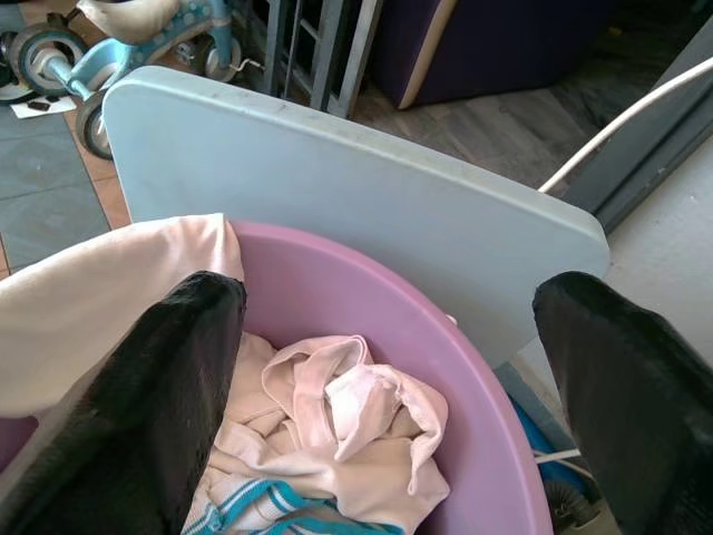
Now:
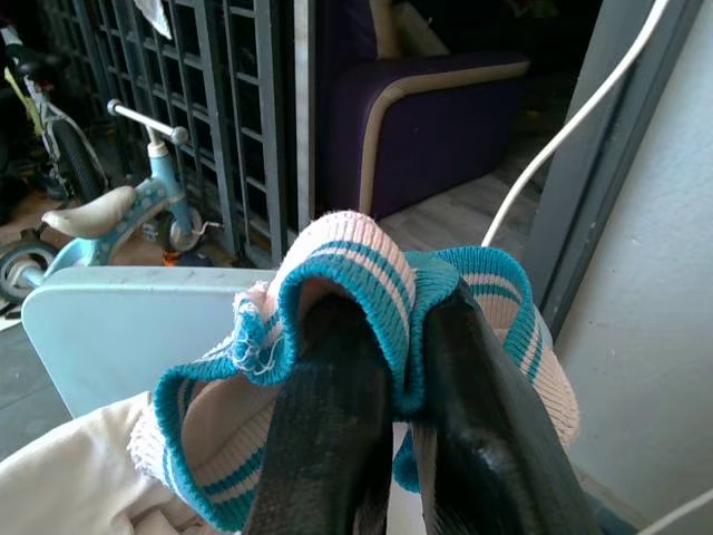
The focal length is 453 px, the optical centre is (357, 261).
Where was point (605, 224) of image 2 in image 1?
[671, 173]
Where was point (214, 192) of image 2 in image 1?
[260, 27]
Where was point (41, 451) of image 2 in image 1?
[124, 242]
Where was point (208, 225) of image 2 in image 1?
[248, 63]
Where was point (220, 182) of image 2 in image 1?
[271, 16]
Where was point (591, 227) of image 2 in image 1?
[657, 172]
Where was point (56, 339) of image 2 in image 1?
[131, 138]
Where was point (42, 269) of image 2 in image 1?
[70, 63]
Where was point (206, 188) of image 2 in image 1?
[252, 21]
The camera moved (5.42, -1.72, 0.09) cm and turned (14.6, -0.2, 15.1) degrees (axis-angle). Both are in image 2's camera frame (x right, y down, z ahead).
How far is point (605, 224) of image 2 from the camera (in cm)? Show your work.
Match in image 1: (671, 173)
Lens distortion: small
With the camera's turn undone = (671, 173) rotated by (-14.6, 0.2, -15.1) degrees = (644, 212)
Shift in x = 644 - 605 = 39 px
Pixels from centre = 644 - 357 = 287 px
Depth = (focal length × move right - pixels from centre × move ahead) / shift = (453 × 5.42 - 287 × 0.09) / 39 = (2455.26 - 25.83) / 39 = 2429.43 / 39 = 62.3 cm
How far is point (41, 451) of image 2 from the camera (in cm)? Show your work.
Match in image 1: (124, 242)
Lens distortion: small
With the camera's turn undone = (124, 242) rotated by (-14.6, 0.2, -15.1) degrees = (136, 422)
Shift in x = 136 - 41 = 95 px
Pixels from centre = 136 - 357 = -221 px
Depth = (focal length × move right - pixels from centre × move ahead) / shift = (453 × 5.42 - (-221) × 0.09) / 95 = (2455.26 - (-19.89)) / 95 = 2475.15 / 95 = 26.1 cm
